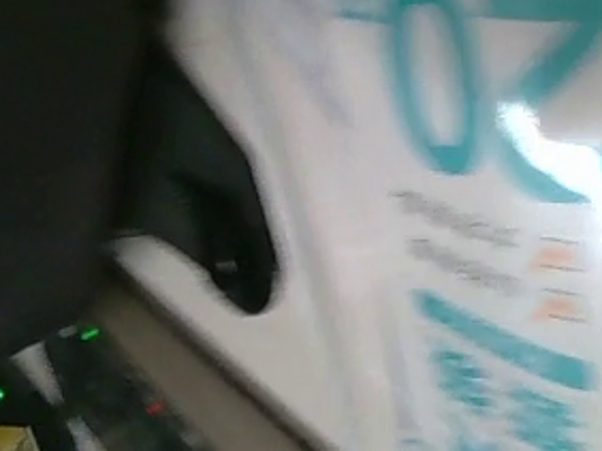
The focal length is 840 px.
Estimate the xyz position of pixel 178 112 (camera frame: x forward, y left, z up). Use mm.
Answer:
(166, 24, 23)

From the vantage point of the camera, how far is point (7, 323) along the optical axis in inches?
7.75

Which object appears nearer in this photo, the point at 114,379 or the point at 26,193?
the point at 26,193

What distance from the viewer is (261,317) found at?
188 millimetres

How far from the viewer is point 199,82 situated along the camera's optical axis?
0.158 metres

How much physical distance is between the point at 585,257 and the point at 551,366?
0.022 meters

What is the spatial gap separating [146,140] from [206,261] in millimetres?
30

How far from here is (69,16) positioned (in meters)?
0.145

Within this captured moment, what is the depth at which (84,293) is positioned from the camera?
212 millimetres

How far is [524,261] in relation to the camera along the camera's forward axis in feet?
0.369

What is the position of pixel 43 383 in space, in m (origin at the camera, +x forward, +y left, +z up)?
(0.448, 0.132, -0.081)

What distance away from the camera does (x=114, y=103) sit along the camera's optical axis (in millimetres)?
165

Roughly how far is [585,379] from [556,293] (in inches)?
0.54

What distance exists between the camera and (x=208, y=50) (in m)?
0.150

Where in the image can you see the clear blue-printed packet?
(511,298)

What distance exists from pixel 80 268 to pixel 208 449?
0.193ft

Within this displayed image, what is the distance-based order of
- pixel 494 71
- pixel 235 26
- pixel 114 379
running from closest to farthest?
pixel 494 71 < pixel 235 26 < pixel 114 379

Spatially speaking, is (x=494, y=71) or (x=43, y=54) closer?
(x=494, y=71)
